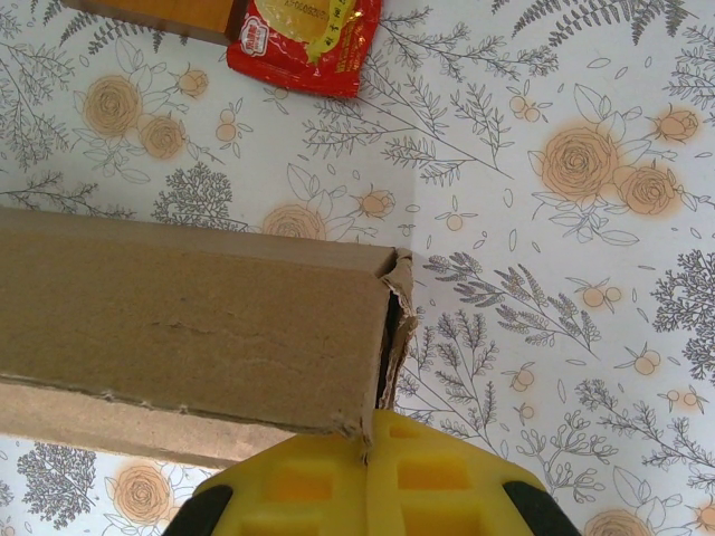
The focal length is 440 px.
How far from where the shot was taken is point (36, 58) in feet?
0.939

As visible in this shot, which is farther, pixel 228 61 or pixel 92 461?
pixel 92 461

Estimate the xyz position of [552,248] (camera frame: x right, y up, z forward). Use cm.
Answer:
(11.0, 1.1, 25.0)

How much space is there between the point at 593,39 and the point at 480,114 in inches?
2.97

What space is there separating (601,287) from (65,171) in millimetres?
343

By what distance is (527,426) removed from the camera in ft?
0.829

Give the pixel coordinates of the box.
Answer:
[191, 318]

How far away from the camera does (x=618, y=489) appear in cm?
24.7

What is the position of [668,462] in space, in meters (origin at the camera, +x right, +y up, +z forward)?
(0.174, -0.111, 0.244)

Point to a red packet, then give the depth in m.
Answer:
[303, 38], 0.250 m

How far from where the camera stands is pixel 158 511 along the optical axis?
11.02 inches

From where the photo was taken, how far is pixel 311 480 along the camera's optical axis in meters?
0.072

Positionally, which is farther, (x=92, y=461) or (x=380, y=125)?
(x=92, y=461)

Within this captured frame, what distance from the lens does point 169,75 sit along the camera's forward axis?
27.6cm

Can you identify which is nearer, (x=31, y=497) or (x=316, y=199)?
(x=316, y=199)

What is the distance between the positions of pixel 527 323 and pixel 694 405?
0.102 meters

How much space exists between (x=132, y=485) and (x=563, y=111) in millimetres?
354

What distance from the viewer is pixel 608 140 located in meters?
0.246

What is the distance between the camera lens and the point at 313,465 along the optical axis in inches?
2.78
